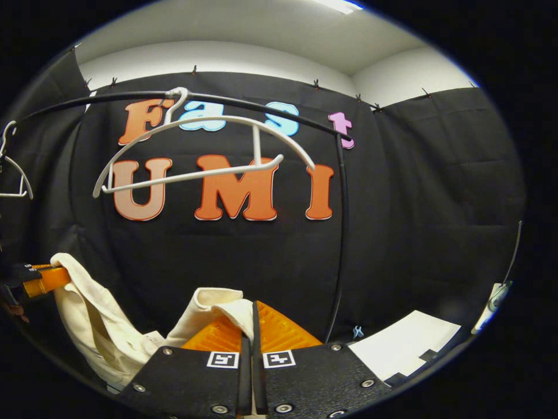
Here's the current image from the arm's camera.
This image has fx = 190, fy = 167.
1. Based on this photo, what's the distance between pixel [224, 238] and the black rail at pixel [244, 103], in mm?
661
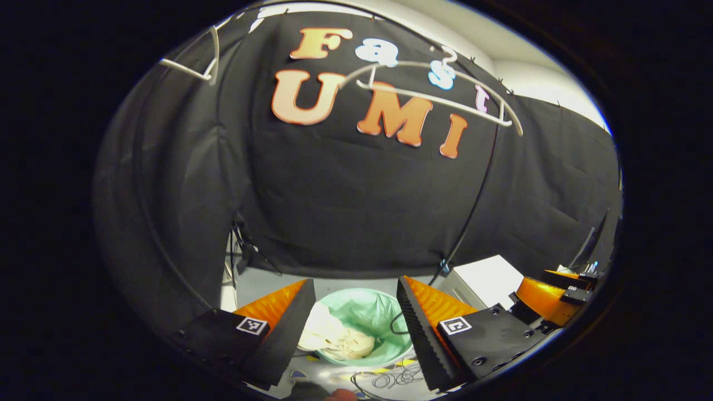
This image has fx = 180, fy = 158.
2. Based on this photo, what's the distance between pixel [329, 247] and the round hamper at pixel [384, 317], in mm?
673
